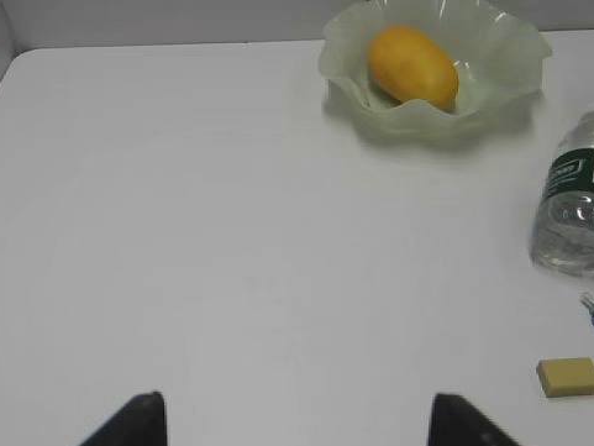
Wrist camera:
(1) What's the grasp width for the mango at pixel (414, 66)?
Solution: roughly 61mm
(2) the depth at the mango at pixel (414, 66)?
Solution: Around 556mm.
